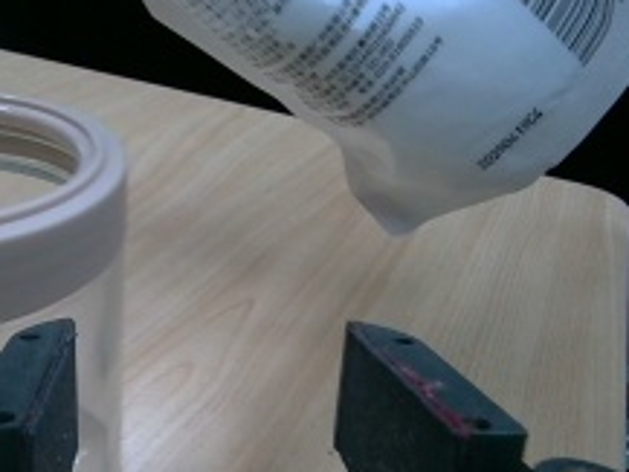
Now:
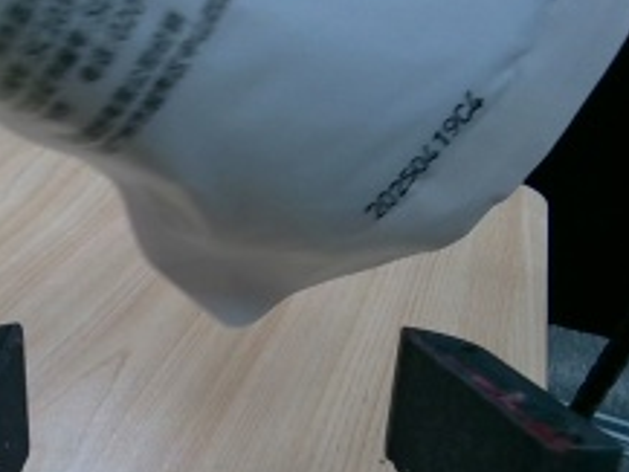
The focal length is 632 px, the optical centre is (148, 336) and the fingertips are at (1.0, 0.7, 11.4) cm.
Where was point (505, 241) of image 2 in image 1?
[589, 239]
